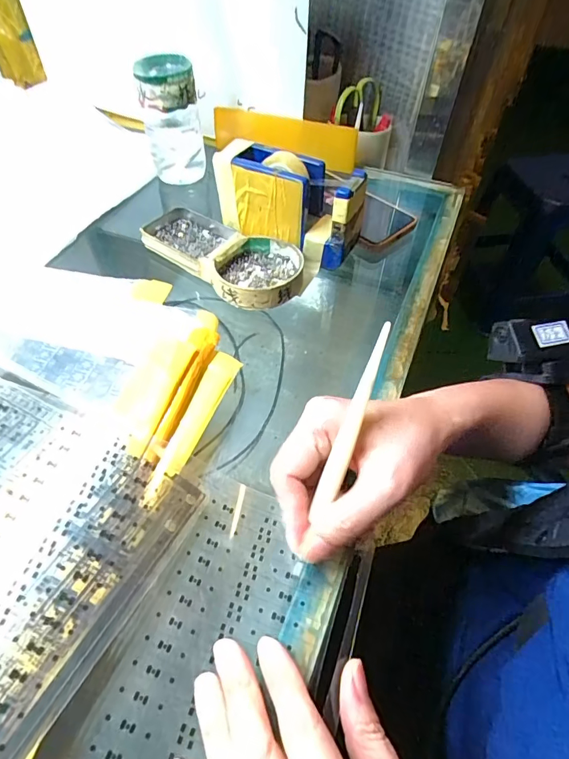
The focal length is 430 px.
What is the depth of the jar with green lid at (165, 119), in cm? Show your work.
Opposite edges: (159, 53), (181, 185)
Real size ≈ 15.2 cm
Size in the image = √((181 − 159)² + (185 − 53)²) = 134 px
Distance = focal length × real size ÷ size in the image = 430 × 15.2 ÷ 134 = 48.8 cm
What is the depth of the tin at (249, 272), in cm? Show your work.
Opposite edges: (205, 268), (303, 268)
Real size ≈ 9.2 cm
Size in the image = 303 − 205 = 98 px
Distance = focal length × real size ÷ size in the image = 430 × 9.2 ÷ 98 = 40.4 cm
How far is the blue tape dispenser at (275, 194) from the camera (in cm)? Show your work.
Opposite edges: (214, 174), (323, 204)
Real size ≈ 10.8 cm
Size in the image = √((323 − 214)² + (204 − 174)²) = 113 px
Distance = focal length × real size ÷ size in the image = 430 × 10.8 ÷ 113 = 41.1 cm
